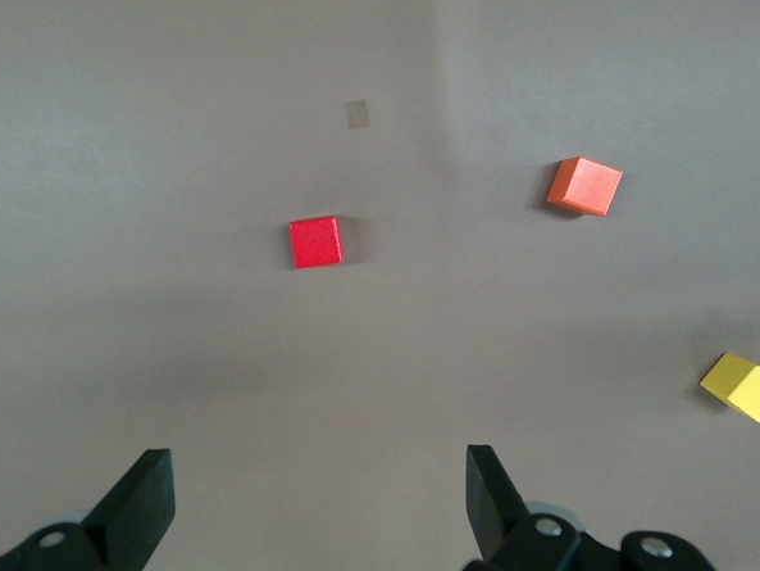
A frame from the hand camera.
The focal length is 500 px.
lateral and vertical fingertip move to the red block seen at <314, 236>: Left by 3.2cm / up by 6.4cm
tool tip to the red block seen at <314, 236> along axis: 37.0cm
